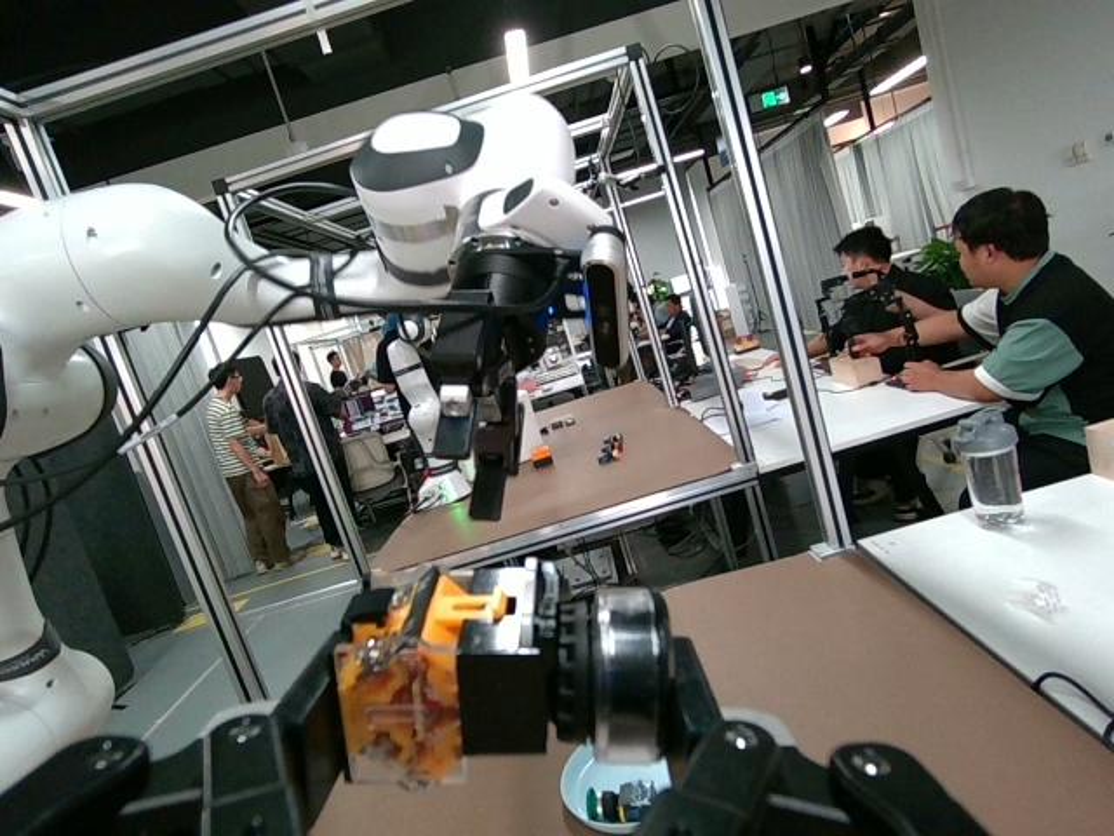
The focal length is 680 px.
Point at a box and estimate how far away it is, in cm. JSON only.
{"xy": [857, 373], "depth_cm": 254.4}
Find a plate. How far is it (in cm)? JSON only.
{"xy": [582, 775], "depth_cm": 83.6}
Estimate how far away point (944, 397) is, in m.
2.15
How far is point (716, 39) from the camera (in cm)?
110.8
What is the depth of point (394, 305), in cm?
51.8
